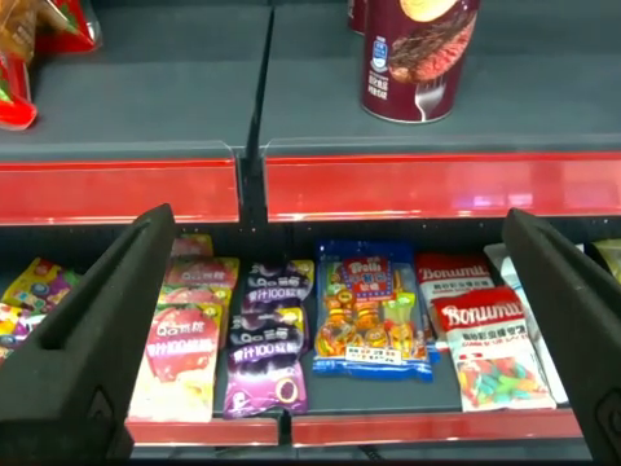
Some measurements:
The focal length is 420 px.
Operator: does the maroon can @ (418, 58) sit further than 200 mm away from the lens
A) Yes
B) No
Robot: A
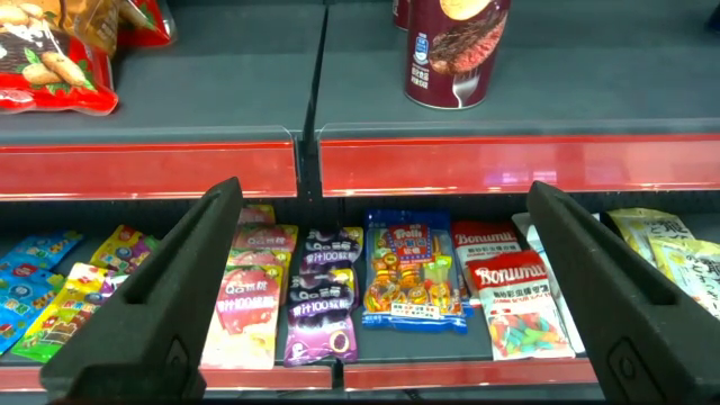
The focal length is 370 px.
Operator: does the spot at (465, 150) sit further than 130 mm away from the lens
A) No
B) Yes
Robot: B
